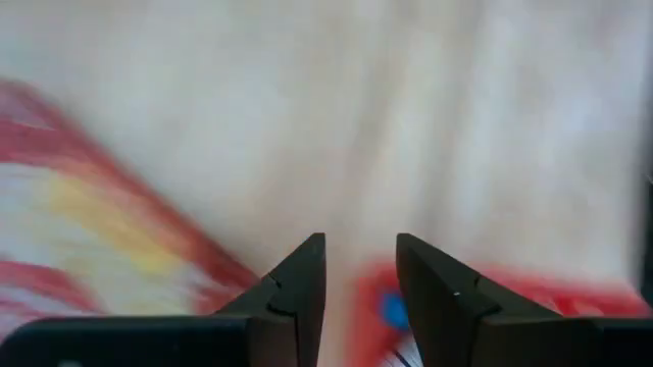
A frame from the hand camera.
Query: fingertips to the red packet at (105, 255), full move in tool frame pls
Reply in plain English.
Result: The move that takes the tool tip to the red packet at (105, 255), in its own frame, is 106 mm to the left, 20 mm down and 25 mm forward.
